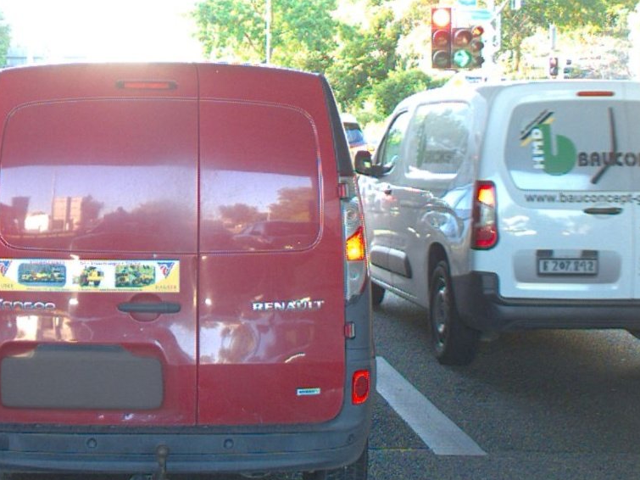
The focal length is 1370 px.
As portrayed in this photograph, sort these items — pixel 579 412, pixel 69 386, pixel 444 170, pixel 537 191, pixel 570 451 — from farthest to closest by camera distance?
pixel 444 170
pixel 537 191
pixel 579 412
pixel 570 451
pixel 69 386

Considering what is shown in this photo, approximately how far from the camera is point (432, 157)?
32.6ft

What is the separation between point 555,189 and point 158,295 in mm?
3961

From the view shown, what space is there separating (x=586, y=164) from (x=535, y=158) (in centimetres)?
31

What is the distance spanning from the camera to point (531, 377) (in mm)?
8853

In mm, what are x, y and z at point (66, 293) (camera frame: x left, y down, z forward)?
(926, 191, 4972)

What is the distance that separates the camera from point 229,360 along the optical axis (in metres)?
5.09

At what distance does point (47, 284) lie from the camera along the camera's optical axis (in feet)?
16.5

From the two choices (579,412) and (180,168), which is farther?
(579,412)

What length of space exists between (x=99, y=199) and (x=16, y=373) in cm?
68

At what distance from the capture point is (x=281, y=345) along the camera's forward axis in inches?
202

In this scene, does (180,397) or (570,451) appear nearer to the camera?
(180,397)

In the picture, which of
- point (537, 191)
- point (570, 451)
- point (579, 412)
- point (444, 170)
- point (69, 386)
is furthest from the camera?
point (444, 170)

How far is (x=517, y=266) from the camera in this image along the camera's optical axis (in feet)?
27.7

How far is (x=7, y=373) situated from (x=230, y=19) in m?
67.6

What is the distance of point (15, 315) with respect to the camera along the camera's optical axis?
16.4 ft

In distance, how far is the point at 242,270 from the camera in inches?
201

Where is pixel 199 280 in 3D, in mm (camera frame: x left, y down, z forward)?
(444, 143, 5073)

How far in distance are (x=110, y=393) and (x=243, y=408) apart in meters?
0.50

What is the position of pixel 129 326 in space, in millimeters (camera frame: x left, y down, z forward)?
(703, 306, 5033)

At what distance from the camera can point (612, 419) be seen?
25.4 ft

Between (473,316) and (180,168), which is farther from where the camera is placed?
(473,316)

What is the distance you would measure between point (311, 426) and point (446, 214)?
14.2 ft
